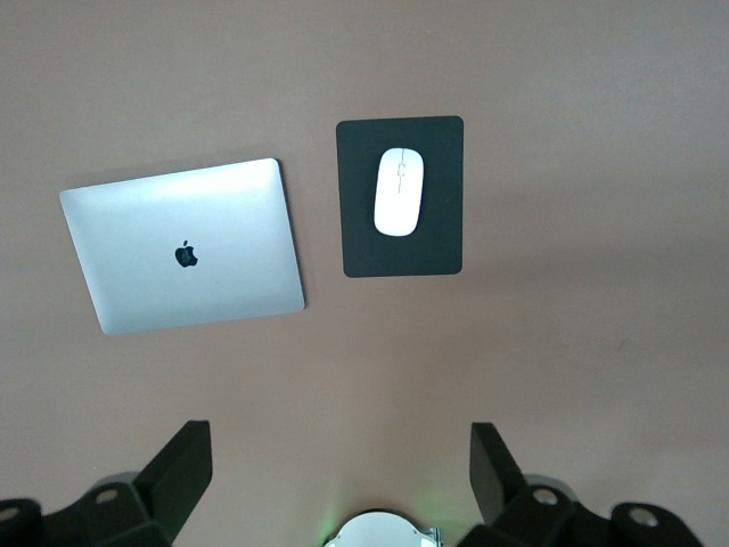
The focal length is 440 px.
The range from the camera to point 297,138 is 22.6 inches.
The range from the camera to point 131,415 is 27.1 inches.
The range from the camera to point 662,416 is 26.3 inches.
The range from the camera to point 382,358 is 25.7 inches.
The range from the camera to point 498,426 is 26.8 inches.
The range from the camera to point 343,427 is 27.0 inches.
